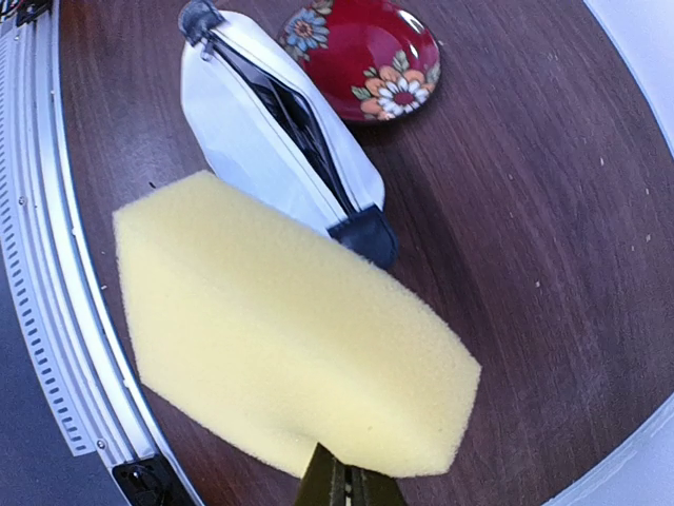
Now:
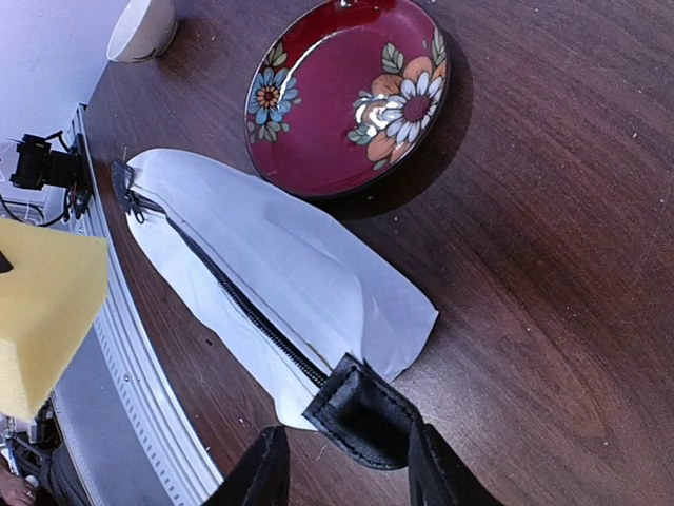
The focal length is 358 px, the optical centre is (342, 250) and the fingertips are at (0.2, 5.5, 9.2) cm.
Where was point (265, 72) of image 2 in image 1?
[310, 11]
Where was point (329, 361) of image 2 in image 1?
[359, 204]
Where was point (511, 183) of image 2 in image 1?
[435, 167]
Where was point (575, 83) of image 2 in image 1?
[492, 135]
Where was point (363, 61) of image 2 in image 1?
[381, 51]
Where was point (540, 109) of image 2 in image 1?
[468, 137]
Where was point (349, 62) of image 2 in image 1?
[371, 45]
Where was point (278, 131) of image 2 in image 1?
[300, 56]
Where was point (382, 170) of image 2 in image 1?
[371, 120]
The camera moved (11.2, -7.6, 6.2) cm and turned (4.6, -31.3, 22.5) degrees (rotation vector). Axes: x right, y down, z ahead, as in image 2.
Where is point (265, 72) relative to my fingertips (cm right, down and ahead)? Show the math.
Match in image 1: (310, 11)
Lens distortion: too large to triangulate
Estimated depth ~ 25.5 cm
Right of the camera ~ -6.1 cm
Down from the camera ~ -14.1 cm
From the fingertips = (right, down, depth) - fingertips = (-6.1, -14.1, 25.5) - (0.2, 5.5, 9.2) = (-6.3, -19.6, 16.3) cm
Between the fingers? no
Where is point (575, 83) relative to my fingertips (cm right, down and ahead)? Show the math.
Match in image 1: (492, 135)
Lens distortion: too large to triangulate
Estimated depth ~ 15.7 cm
Right of the camera ~ 13.2 cm
Down from the camera ~ -9.4 cm
From the fingertips = (right, down, depth) - fingertips = (13.2, -9.4, 15.7) - (0.2, 5.5, 9.2) = (13.0, -14.9, 6.5) cm
Between the fingers? no
